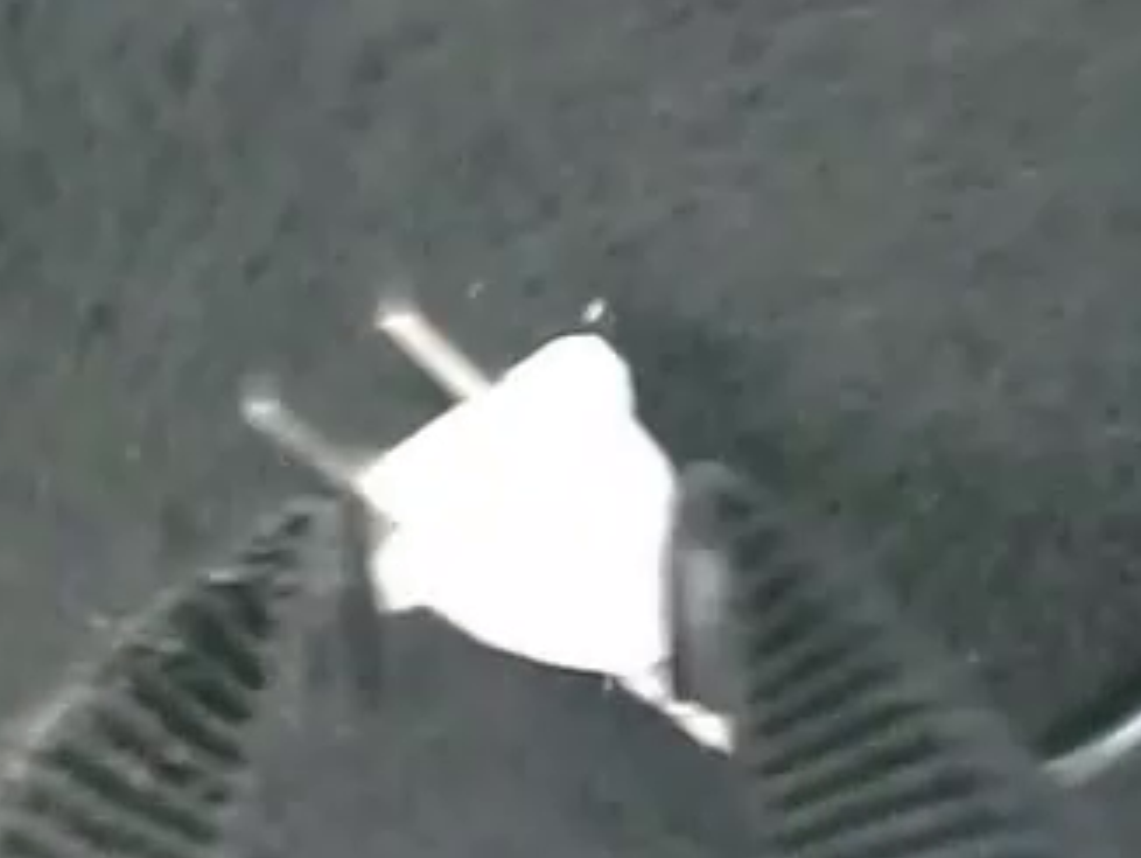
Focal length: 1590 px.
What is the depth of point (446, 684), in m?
0.149
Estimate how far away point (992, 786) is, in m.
0.094
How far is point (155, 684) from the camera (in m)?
0.103
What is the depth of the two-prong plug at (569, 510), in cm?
13.4
